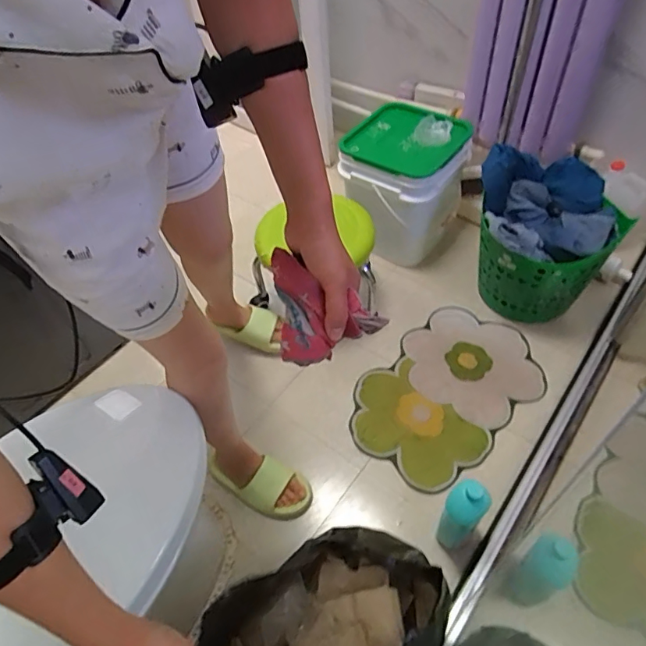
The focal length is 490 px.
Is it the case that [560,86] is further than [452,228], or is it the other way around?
[452,228]

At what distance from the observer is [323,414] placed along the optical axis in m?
1.26

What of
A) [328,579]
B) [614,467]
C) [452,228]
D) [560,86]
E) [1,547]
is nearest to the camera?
[1,547]

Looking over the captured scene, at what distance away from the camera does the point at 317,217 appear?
1.570 feet

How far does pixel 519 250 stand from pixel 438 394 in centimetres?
39.8

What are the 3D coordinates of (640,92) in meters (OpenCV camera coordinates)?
(0.746, -0.541, 1.158)

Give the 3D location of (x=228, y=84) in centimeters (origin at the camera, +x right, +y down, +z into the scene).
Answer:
(-8.6, -21.6, 44.3)

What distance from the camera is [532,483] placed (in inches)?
43.27

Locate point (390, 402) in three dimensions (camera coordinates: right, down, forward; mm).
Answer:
(169, 202, 1234)

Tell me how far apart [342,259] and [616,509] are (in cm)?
95.6

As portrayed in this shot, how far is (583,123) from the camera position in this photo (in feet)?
4.19

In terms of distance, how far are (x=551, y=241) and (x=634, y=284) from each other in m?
0.23

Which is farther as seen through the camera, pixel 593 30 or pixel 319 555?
pixel 593 30

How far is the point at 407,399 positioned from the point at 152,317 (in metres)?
0.75

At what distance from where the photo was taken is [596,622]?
3.042 ft

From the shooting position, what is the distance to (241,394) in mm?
1306

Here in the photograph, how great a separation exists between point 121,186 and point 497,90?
1.20 m

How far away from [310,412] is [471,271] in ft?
2.04

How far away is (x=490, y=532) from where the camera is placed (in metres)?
1.04

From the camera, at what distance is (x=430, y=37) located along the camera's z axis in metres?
1.43

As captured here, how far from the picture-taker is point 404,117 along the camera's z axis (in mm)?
1367

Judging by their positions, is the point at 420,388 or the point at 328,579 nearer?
the point at 328,579

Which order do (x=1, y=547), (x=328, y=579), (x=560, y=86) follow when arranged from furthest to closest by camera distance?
1. (x=560, y=86)
2. (x=328, y=579)
3. (x=1, y=547)
